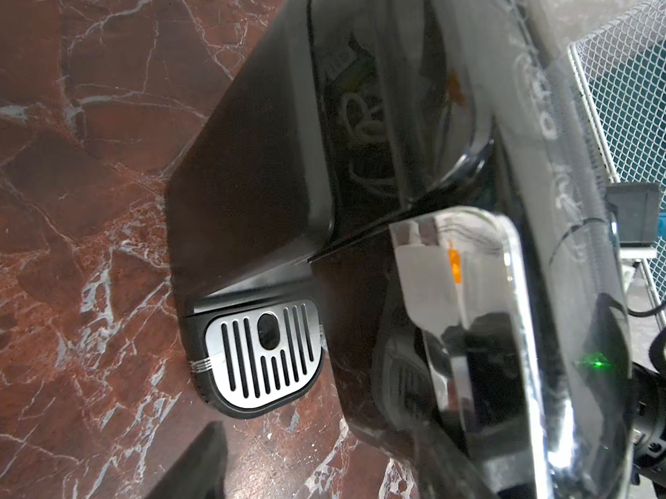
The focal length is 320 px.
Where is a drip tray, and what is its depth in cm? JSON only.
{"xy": [255, 369], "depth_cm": 24.7}
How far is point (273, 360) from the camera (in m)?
0.256
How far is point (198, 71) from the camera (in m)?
0.290
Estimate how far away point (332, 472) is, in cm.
30.0
